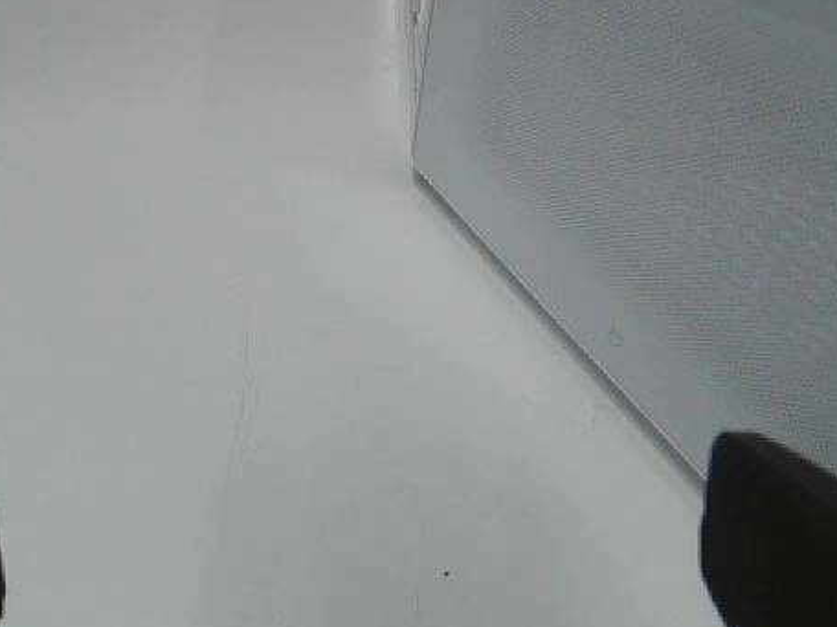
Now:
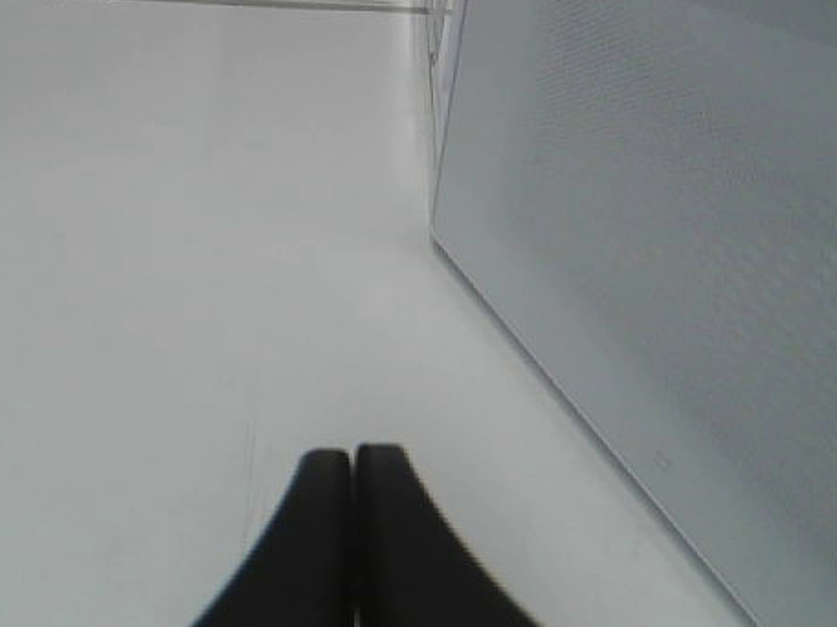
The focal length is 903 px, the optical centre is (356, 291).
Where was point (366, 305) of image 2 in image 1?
[351, 227]
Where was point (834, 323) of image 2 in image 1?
[752, 177]
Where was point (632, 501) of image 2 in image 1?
[591, 387]
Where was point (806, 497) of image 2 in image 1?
[736, 348]
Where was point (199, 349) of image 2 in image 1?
[198, 261]
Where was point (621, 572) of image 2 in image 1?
[579, 444]
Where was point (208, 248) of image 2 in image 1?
[206, 179]
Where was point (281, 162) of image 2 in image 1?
[274, 108]
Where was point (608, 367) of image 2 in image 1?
[568, 264]
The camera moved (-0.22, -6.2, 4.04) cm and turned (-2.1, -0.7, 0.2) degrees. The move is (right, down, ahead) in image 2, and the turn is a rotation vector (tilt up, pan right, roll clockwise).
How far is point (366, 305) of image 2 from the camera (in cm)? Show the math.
In image 1: (351, 227)
Lens distortion: small
Corrected for the turn = (351, 227) rotated by (2.1, 0.7, -0.2) degrees = (362, 194)
Shift in y = 194 − 305 = -111 px
Pixels from centre = 194 − 291 = -97 px
Depth = (focal length × move down − pixels from centre × move ahead) ÷ shift = (903 × (-6.2) − (-97) × 4.04) ÷ (-111) = (-5598.6 − (-391.88)) ÷ (-111) = -5206.72 ÷ (-111) = 46.9 cm
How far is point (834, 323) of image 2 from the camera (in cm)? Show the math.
In image 1: (752, 177)
Lens distortion: small
Corrected for the turn = (752, 177) rotated by (2.1, 0.7, -0.2) degrees = (767, 141)
Shift in y = 141 − 323 = -182 px
Pixels from centre = 141 − 291 = -150 px
Depth = (focal length × move down − pixels from centre × move ahead) ÷ shift = (903 × (-6.2) − (-150) × 4.04) ÷ (-182) = (-5598.6 − (-606)) ÷ (-182) = -4992.6 ÷ (-182) = 27.4 cm
